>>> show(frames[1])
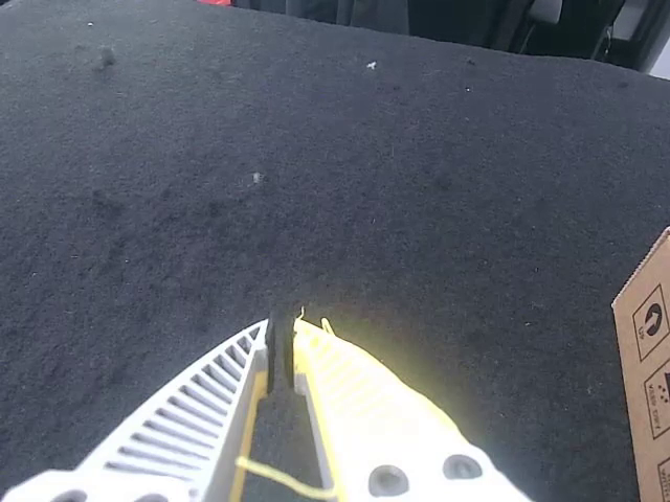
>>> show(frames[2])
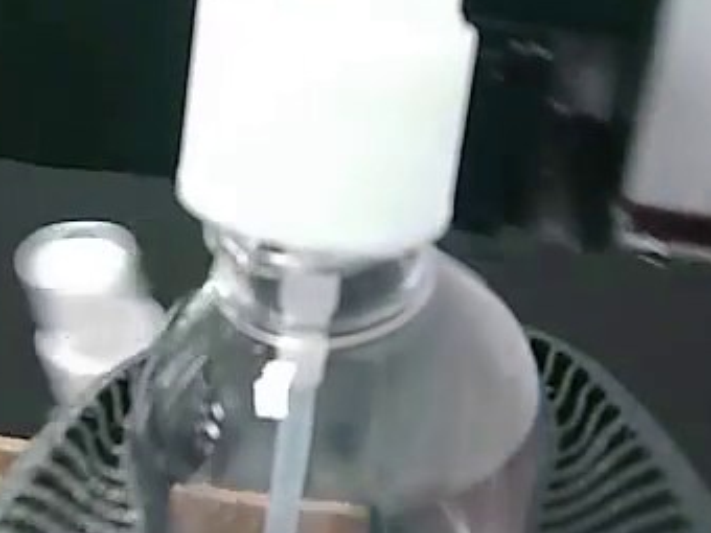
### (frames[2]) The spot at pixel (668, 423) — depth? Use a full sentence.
The z-distance from the camera to the spot at pixel (668, 423) is 35.0 cm.

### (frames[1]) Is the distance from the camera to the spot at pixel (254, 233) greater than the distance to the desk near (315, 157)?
No.

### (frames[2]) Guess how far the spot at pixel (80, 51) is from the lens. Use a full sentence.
The range from the camera to the spot at pixel (80, 51) is 73.8 cm.

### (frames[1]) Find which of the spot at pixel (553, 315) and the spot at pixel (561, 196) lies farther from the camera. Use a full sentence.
Given the spot at pixel (553, 315) and the spot at pixel (561, 196), the farther one from the lens is the spot at pixel (561, 196).

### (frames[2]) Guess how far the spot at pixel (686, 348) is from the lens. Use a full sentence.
The scene depth at the spot at pixel (686, 348) is 38.1 cm.

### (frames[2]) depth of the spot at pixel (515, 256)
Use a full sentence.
The range from the camera to the spot at pixel (515, 256) is 42.3 cm.

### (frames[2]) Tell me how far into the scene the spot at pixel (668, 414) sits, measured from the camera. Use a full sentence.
The camera sees the spot at pixel (668, 414) at a depth of 35.3 cm.

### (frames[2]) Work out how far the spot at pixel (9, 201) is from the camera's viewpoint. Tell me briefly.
The depth of the spot at pixel (9, 201) is 44.6 cm.

